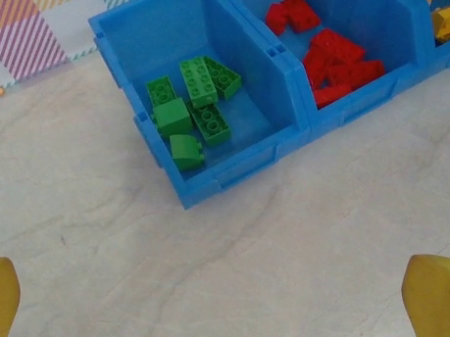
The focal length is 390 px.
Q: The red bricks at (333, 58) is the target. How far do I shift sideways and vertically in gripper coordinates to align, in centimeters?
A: right by 16.1 cm and down by 5.6 cm
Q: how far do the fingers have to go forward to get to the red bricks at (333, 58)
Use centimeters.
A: approximately 40.8 cm
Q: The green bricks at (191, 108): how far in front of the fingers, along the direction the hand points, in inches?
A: approximately 14.7 in
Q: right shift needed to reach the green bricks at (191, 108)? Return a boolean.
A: false
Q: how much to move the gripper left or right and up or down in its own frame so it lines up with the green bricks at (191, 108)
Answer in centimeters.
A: left by 1.8 cm and down by 11.0 cm
